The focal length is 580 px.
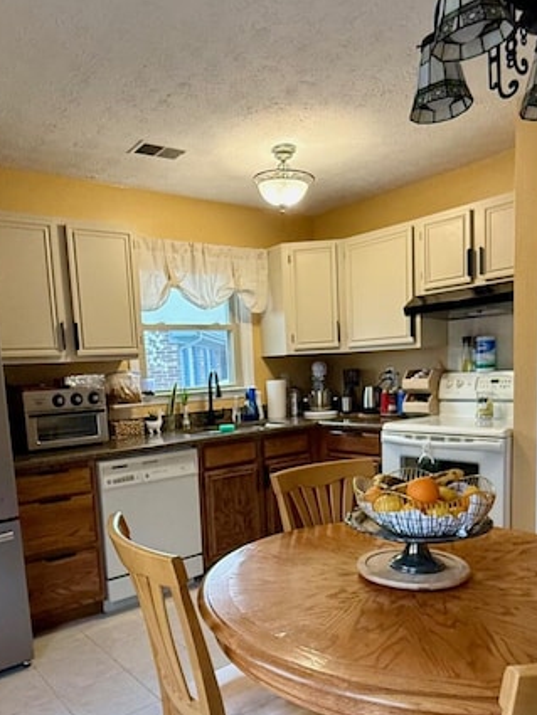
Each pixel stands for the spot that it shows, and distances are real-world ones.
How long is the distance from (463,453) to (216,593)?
7.10 feet

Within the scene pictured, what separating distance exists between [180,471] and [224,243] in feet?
6.09

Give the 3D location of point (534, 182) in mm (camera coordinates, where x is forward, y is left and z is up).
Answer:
(2976, -1256, 782)

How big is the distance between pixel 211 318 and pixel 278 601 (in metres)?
3.27

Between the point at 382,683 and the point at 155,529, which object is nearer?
the point at 382,683

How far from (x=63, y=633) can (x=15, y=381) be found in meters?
1.48

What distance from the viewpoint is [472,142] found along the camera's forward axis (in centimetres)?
355

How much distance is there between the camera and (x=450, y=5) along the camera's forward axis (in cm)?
127

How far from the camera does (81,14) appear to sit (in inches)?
83.3

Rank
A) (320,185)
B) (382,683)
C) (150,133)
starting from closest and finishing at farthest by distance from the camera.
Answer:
1. (382,683)
2. (150,133)
3. (320,185)

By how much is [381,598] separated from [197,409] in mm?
3033

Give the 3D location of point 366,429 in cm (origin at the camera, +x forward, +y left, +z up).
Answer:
(379, -63, -52)

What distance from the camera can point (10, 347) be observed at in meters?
3.08

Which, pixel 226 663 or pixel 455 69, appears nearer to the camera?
pixel 455 69

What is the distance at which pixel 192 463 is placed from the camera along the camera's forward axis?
3414 mm

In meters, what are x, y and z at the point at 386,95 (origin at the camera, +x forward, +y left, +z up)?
(2.84, -0.52, 1.13)

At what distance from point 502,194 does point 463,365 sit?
1048 mm

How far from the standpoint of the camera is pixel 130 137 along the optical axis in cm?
312

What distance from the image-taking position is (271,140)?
129 inches

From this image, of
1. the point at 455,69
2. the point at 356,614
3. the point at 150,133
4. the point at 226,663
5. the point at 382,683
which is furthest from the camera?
the point at 150,133

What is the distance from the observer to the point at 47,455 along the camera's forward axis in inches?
118

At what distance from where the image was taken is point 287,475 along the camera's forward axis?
2.10 m

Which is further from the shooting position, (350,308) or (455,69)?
(350,308)
